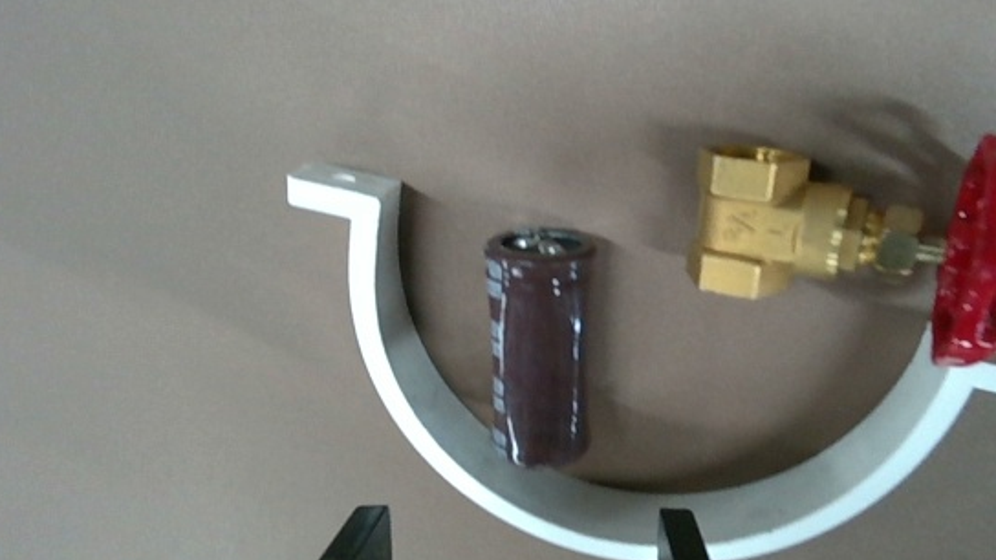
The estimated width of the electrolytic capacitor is 1.0 inches.
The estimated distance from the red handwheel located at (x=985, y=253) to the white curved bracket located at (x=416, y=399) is 5.8 inches.
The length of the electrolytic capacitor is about 2.6 inches.
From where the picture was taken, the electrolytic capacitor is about 7.3 inches away.
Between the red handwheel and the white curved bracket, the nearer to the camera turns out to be the red handwheel.
